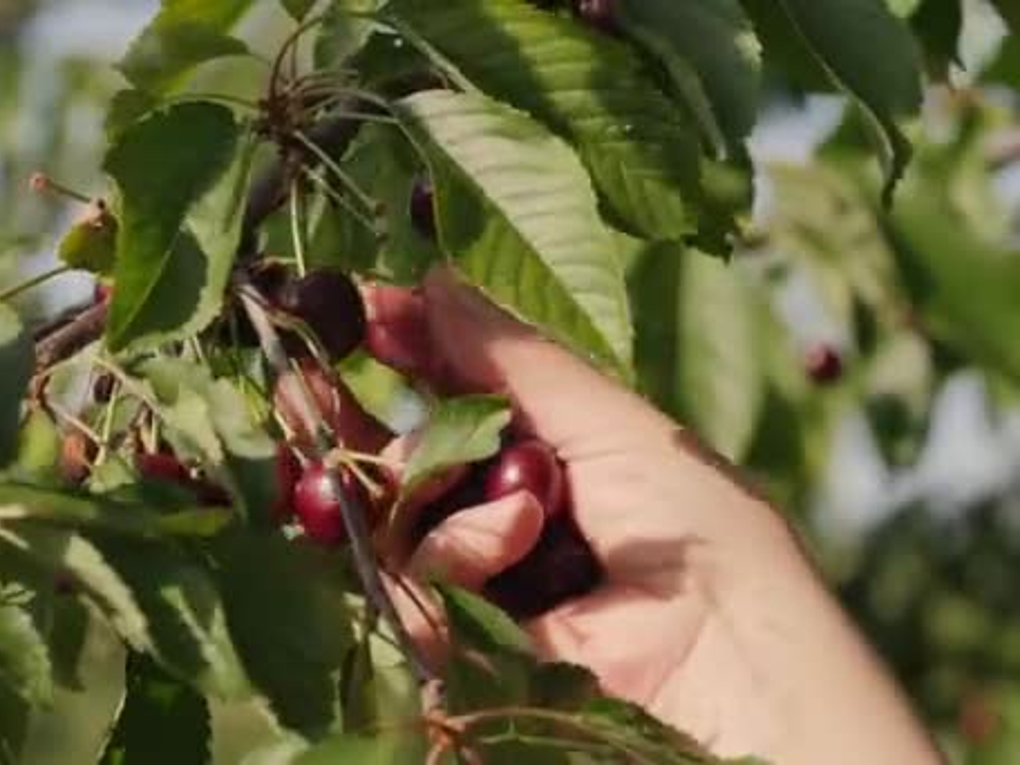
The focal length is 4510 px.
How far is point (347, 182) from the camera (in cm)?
113.9
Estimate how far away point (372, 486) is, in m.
1.082
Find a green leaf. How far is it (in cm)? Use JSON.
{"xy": [524, 222], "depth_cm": 109.8}
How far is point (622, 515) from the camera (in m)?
1.181
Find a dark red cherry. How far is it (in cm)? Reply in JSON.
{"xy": [549, 571], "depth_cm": 117.1}
